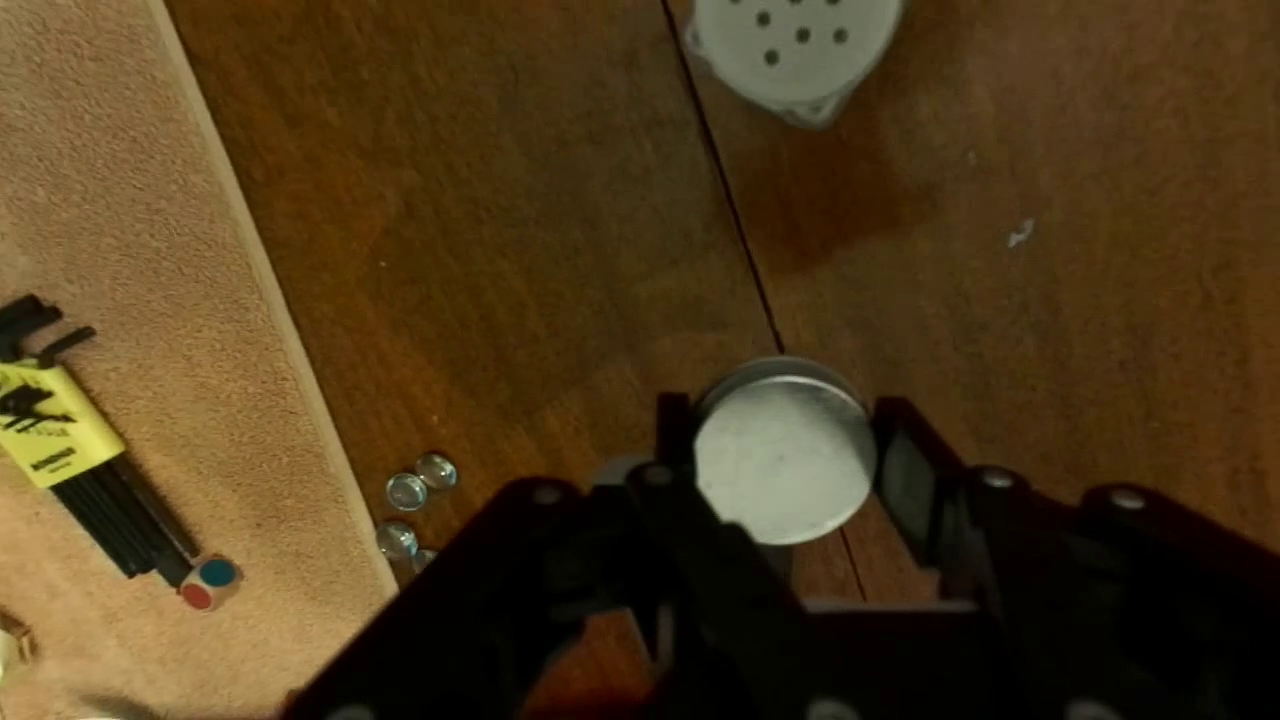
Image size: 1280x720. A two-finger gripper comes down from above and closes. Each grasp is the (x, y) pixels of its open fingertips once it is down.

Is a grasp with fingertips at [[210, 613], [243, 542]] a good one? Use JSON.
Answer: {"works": true}

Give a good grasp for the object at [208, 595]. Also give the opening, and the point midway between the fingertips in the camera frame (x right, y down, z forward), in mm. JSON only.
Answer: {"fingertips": [[187, 545], [252, 604]], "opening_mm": 44, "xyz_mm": [-216, 108, 372]}

